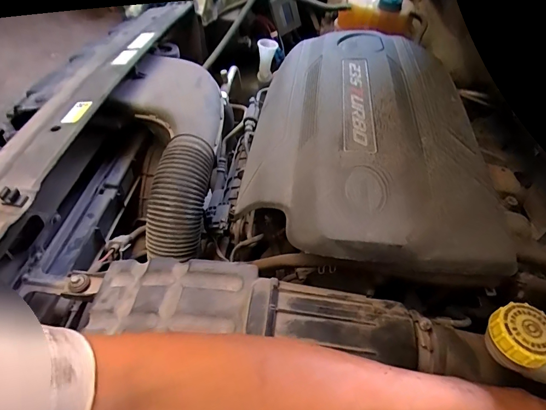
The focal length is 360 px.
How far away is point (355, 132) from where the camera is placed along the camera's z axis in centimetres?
51.0

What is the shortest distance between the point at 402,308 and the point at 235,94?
2.576 feet

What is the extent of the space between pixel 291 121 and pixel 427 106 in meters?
0.216

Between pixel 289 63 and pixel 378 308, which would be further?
pixel 289 63

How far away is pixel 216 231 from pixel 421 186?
327 millimetres

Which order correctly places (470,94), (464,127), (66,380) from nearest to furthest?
(66,380) → (464,127) → (470,94)

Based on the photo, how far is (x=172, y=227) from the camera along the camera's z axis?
66.3 cm

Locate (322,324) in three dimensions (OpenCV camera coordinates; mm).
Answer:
(51, 121, 368)

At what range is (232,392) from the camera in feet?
0.627

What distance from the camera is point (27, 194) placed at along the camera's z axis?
0.400 meters

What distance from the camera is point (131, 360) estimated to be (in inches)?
7.13

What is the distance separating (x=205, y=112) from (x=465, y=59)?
2.020ft

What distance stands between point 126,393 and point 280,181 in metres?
0.336

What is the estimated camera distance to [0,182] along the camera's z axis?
41.6 cm

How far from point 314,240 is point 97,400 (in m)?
0.262

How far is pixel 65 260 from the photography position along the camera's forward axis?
1.625ft

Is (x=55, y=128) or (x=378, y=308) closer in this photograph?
(x=378, y=308)

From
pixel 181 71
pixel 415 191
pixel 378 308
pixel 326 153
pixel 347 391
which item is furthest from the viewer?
pixel 181 71

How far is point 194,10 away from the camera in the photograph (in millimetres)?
736

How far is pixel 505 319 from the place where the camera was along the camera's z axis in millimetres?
314

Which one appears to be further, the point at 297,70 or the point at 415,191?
the point at 297,70

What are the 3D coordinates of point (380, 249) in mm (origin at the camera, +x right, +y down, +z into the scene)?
(114, 48, 386)

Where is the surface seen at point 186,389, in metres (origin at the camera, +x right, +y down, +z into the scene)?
(-0.044, 0.094, 0.183)
